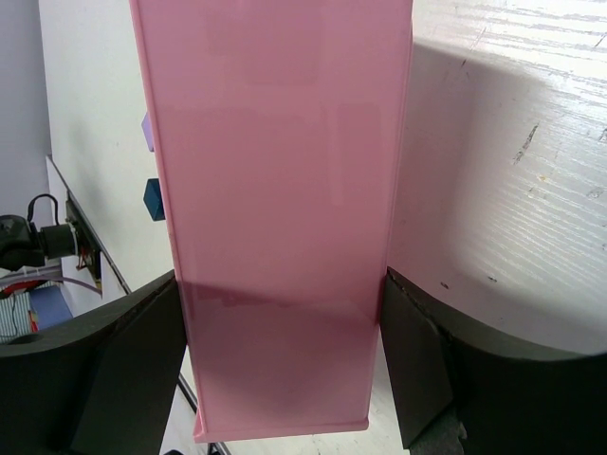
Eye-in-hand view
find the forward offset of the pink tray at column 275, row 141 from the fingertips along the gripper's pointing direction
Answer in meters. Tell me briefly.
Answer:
About 0.008 meters, forward only.
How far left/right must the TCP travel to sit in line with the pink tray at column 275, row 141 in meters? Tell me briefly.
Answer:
Just about 0.002 meters to the left.
